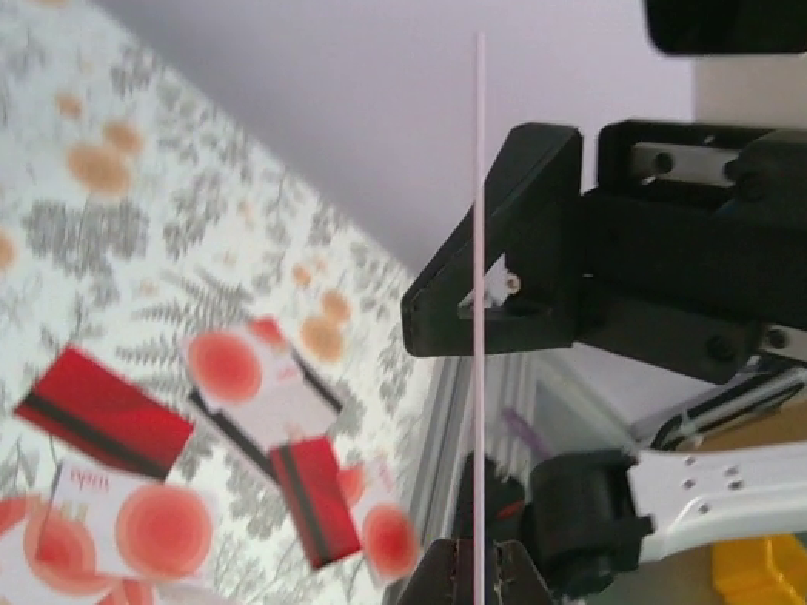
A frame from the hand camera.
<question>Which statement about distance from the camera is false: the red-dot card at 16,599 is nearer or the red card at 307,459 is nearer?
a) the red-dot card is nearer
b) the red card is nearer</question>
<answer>b)</answer>
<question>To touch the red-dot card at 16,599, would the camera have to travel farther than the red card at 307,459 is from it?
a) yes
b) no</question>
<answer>b)</answer>
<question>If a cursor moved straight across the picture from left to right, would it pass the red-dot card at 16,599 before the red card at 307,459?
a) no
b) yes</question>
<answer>b)</answer>
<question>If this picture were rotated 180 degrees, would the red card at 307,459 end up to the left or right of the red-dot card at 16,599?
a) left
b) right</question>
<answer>a)</answer>
